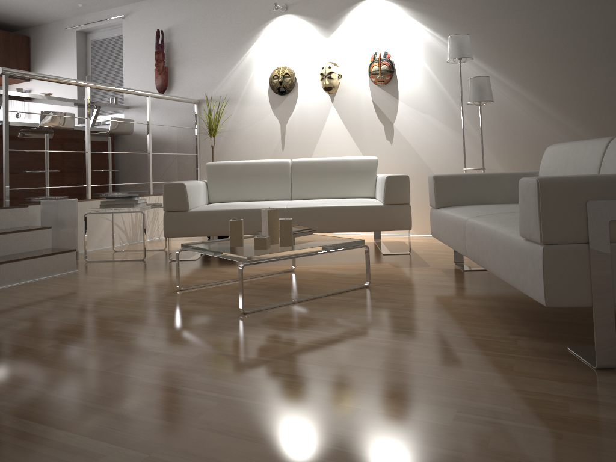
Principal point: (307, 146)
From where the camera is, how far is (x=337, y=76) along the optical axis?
5.20 meters

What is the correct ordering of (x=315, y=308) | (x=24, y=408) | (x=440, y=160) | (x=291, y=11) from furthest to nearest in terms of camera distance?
(x=291, y=11) > (x=440, y=160) > (x=315, y=308) > (x=24, y=408)

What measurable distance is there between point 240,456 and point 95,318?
1.44m

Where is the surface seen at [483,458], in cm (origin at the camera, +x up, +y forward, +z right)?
(-66, 112, 37)

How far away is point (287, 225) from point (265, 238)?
0.49 feet

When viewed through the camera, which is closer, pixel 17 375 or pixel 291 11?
pixel 17 375

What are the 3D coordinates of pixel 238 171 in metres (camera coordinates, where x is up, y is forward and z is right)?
(-0.21, 4.42, -0.58)

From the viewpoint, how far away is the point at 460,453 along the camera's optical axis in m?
1.14

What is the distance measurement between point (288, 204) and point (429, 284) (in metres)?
1.32

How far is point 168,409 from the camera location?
55.2 inches

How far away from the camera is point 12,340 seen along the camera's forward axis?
6.77ft

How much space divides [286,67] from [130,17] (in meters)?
2.40

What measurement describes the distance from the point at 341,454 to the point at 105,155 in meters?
5.87

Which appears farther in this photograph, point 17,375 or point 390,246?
point 390,246

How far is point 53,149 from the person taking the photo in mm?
5784

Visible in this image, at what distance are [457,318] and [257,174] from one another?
2508 mm

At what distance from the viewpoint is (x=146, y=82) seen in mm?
6432

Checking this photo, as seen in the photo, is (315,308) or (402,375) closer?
(402,375)

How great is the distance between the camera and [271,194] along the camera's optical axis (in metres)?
4.35

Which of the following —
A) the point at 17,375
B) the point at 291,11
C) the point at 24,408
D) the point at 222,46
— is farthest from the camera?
the point at 222,46

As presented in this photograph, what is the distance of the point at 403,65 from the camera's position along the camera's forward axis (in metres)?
4.96

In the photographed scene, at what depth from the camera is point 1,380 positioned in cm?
165

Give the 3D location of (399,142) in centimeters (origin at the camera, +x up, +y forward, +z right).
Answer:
(4, 495, 86)
